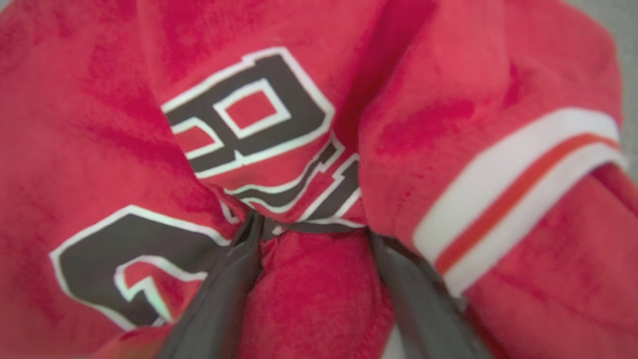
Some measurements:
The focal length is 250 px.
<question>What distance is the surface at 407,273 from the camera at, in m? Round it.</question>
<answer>Somewhere near 0.07 meters.</answer>
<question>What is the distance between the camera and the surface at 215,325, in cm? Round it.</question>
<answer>Roughly 6 centimeters from the viewpoint.</answer>
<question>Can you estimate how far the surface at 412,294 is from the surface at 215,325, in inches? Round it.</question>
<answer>Around 2 inches, point to point.</answer>
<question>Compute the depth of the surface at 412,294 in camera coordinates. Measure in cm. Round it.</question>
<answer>Close to 7 centimeters.</answer>
